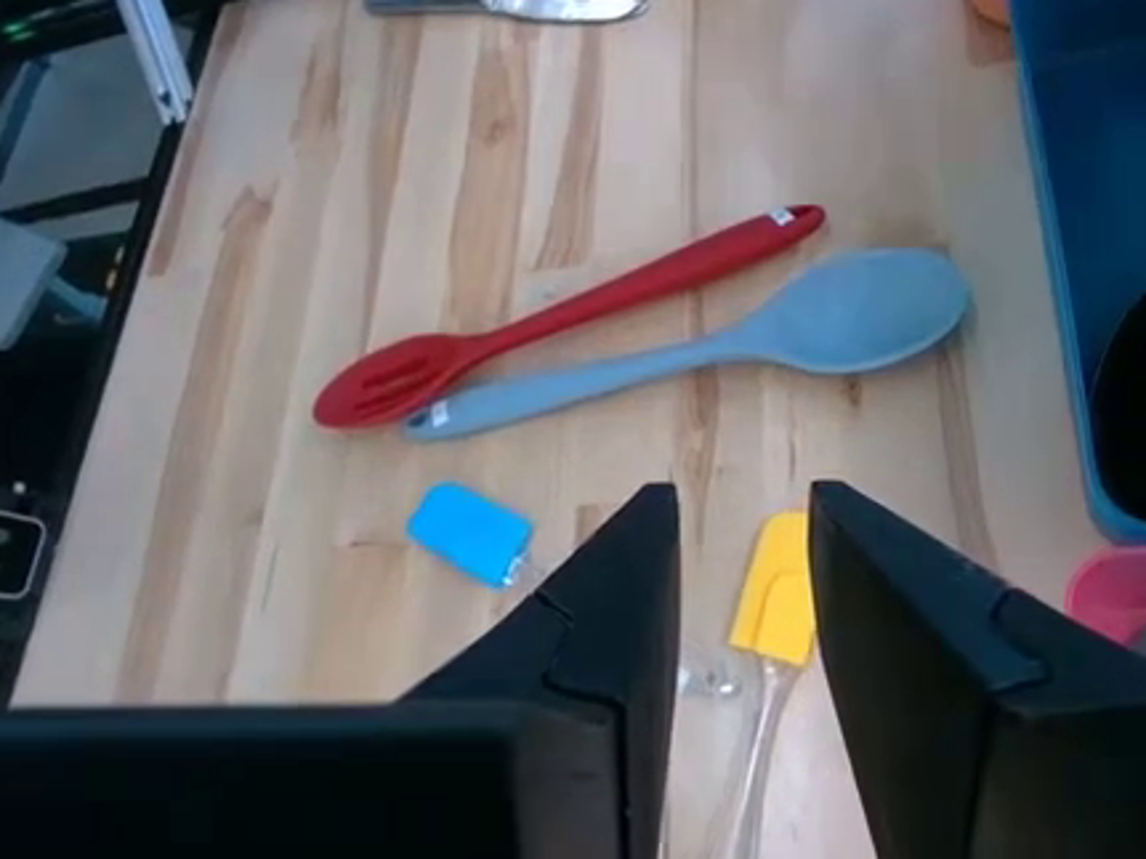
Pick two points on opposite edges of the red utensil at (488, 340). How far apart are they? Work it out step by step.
Real size ≈ 26.4 cm
Opposite edges: (315, 416), (800, 204)
Size in the image = √((800 − 315)² + (416 − 204)²) = 529 px
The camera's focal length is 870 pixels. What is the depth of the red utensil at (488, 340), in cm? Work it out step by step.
Distance from the camera = focal length × real size ÷ size in the image = 870 × 26.4 ÷ 529 = 43.4 cm
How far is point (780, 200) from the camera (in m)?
0.430
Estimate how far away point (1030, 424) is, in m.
0.350
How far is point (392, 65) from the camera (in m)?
0.562
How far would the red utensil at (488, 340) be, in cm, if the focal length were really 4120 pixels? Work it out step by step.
Distance from the camera = focal length × real size ÷ size in the image = 4120 × 26.4 ÷ 529 = 205.6 cm
